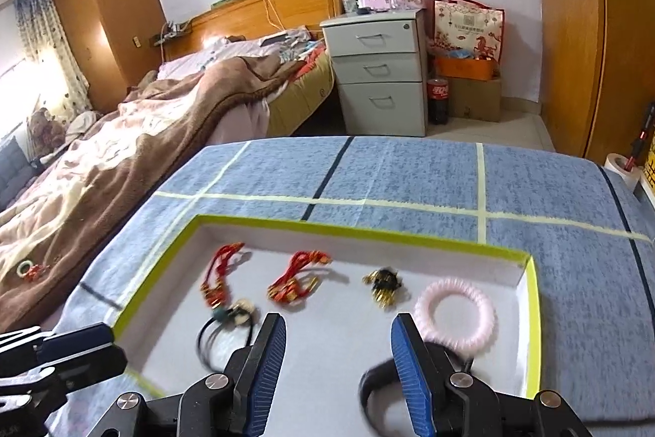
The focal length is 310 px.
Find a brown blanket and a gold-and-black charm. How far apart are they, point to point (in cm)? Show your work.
Brown blanket: at (139, 145), depth: about 67.4 cm
Gold-and-black charm: at (384, 285), depth: about 19.6 cm
Difference in the image plane: about 63.5 cm
Depth difference = 67.4 - 19.6 = 47.8 cm
Distance = sqrt(difference in the image plane^2 + depth difference^2) = sqrt(63.5^2 + 47.8^2) = 79.5 cm
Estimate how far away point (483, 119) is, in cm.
132.9
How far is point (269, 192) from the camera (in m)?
0.32
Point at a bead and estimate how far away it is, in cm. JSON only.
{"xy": [221, 335], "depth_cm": 20.6}
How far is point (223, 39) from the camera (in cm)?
149.7
